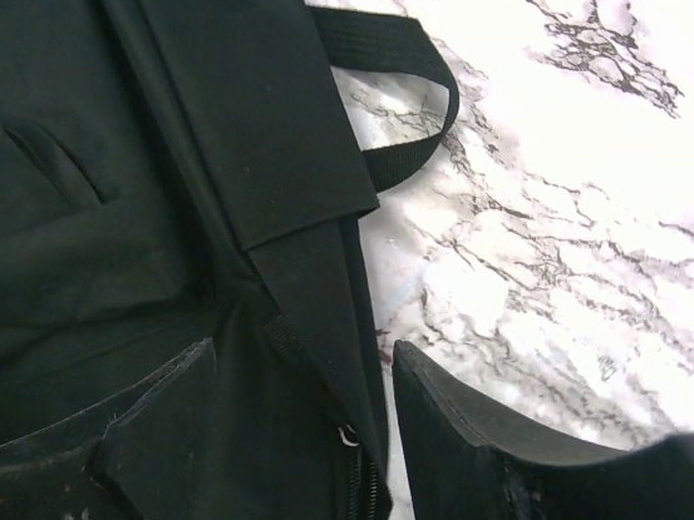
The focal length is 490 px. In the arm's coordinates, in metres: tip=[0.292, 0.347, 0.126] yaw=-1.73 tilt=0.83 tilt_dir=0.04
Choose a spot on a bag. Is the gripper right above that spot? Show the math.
Bag: at (151, 406)
Going straight down, the gripper lands at: (317, 342)
Gap right in the picture ≈ -0.013 m
Gap up in the picture ≈ 0.001 m
Picture right, in the arm's axes = (cos(yaw), sin(yaw)) = (cos(-1.73), sin(-1.73)) = (-0.159, -0.987)
Picture up, in the arm's axes = (-sin(yaw), cos(yaw)) = (0.987, -0.159)
Move = gap right × picture right + gap up × picture up = -0.013 × (-0.159, -0.987) + 0.001 × (0.987, -0.159) = (0.003, 0.013) m
Target = tip + move = (0.292, 0.347) + (0.003, 0.013) = (0.295, 0.360) m
Length of the move = √(0.003² + 0.013²) = 0.013 m
Lined up (within 0.02 m)? 0.013 < 0.02, so yes
